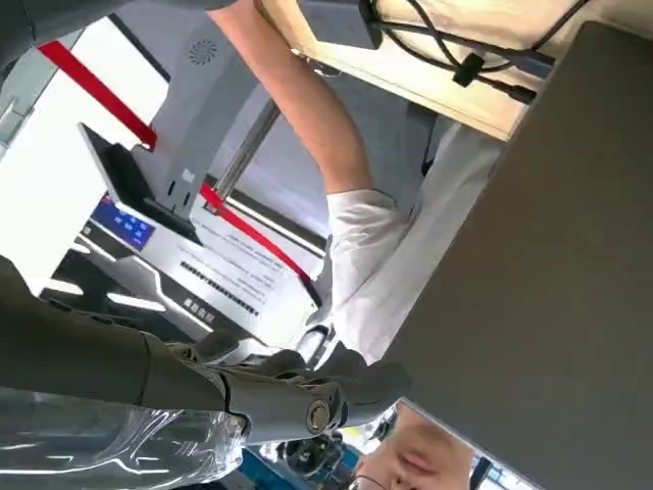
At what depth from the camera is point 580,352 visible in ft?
0.609

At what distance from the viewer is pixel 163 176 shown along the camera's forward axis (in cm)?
129.6

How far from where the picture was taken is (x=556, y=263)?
0.668 feet

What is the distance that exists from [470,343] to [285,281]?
7406 millimetres

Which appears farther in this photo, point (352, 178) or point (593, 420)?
point (352, 178)

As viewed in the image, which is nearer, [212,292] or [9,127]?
[9,127]

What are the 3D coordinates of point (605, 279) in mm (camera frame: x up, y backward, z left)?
(-15, -201, -120)

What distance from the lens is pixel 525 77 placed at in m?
0.369

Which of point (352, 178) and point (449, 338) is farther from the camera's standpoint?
point (352, 178)

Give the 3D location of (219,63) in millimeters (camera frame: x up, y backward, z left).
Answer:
(565, -1351, 333)

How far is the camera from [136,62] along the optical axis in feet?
11.088

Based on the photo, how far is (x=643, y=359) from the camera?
18.5 centimetres

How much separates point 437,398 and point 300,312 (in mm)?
7332

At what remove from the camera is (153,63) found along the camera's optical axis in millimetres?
3537

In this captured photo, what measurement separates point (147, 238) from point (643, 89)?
843.1 centimetres

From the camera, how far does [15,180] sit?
284.3 centimetres

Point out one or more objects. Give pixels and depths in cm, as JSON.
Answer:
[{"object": "grey laptop lid", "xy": [588, 266], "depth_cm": 20.3}]

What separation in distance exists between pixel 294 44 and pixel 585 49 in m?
0.351
